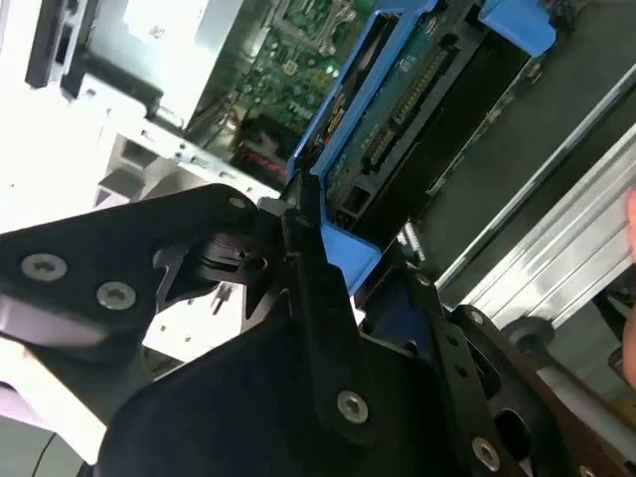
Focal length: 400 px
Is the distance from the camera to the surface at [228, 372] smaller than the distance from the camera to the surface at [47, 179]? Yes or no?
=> Yes
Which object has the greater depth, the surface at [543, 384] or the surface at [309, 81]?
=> The surface at [309, 81]
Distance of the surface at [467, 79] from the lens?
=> 4.3 inches
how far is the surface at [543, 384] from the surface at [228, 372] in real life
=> 3.2 inches
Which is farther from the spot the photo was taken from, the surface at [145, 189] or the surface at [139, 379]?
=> The surface at [145, 189]
